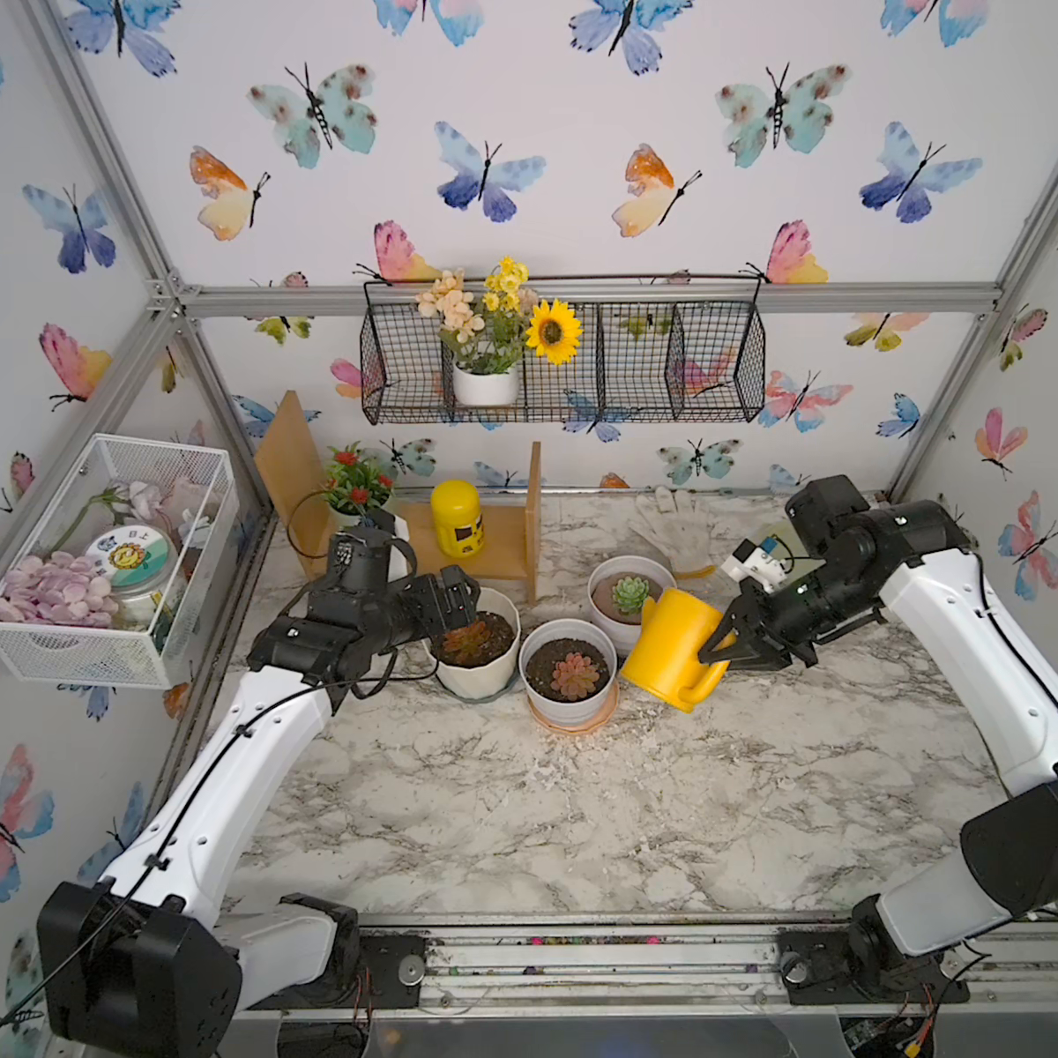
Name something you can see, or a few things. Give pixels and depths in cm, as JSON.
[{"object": "pink artificial flower bunch", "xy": [45, 588], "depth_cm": 59.5}, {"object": "white pot artificial flowers", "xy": [488, 330], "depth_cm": 87.7}]
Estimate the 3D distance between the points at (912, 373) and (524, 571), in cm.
69.3
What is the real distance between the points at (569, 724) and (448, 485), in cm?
39.0
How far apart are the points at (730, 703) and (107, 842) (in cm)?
85.4
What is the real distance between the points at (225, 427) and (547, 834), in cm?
82.2
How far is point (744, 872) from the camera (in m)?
0.83
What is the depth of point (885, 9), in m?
0.72
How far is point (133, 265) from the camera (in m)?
0.89
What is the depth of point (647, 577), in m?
0.98
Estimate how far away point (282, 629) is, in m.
0.55
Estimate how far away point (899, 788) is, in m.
0.89
